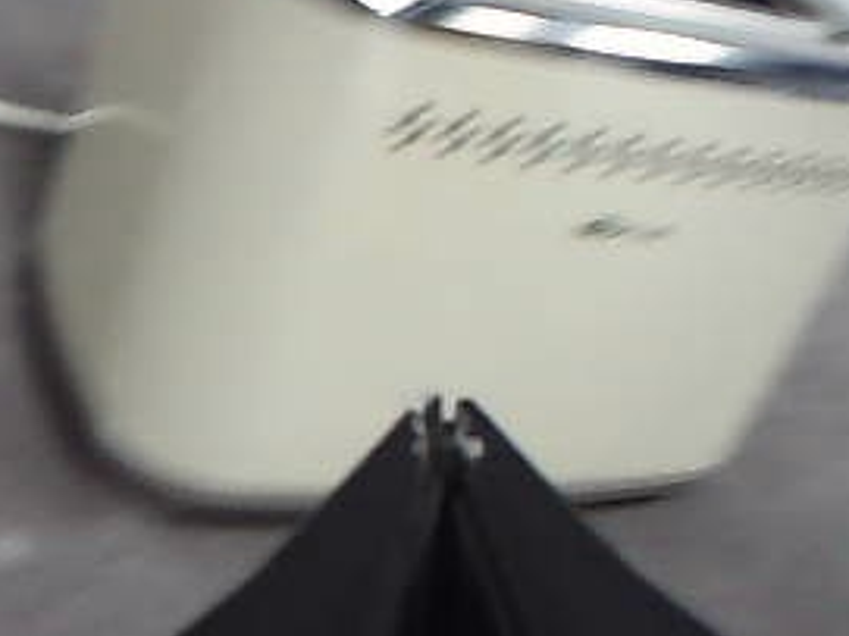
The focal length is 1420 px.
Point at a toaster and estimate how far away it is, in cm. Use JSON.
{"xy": [484, 208], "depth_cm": 37.8}
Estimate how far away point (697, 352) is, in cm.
45.4
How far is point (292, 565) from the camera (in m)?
0.098
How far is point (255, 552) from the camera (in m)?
0.419
